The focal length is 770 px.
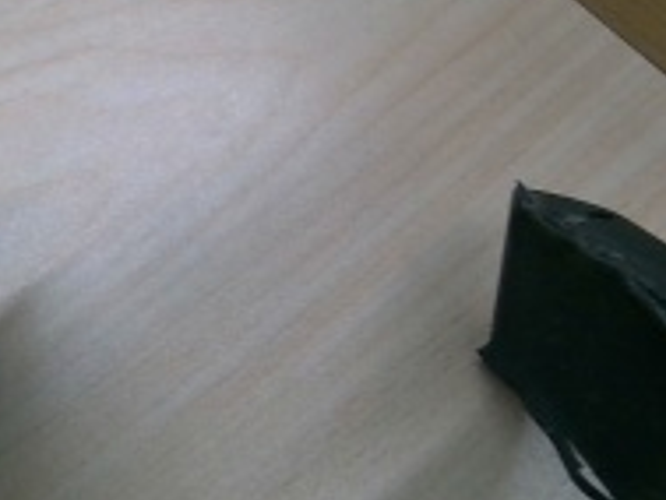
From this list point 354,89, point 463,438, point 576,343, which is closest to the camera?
point 576,343

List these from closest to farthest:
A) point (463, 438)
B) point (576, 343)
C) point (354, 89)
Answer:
point (576, 343) → point (463, 438) → point (354, 89)

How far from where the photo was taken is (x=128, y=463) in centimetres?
9.6

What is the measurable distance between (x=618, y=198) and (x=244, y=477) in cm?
7.0

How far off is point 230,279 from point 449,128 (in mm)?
44

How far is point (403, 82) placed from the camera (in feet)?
0.421

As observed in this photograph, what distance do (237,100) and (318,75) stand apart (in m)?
0.014

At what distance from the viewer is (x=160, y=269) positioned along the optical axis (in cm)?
10.8

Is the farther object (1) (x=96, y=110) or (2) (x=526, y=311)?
(1) (x=96, y=110)

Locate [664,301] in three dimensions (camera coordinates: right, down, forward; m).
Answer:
(0.028, 0.004, 0.074)

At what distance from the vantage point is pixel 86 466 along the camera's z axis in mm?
95

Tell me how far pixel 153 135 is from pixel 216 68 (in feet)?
0.054

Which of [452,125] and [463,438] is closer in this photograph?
[463,438]

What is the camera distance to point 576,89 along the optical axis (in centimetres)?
13.3

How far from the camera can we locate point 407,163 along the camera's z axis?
122mm

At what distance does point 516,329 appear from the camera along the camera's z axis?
96 mm

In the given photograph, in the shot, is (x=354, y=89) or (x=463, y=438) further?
(x=354, y=89)

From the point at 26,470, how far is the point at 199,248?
0.038 metres

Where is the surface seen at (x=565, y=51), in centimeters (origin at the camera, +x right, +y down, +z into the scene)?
(3.8, -3.4, 13.6)

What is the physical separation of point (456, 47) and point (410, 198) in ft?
0.102

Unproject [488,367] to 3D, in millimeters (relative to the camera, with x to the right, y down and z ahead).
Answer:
(20, 16, 110)

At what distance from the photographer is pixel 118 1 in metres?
0.126

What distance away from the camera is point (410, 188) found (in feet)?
0.394
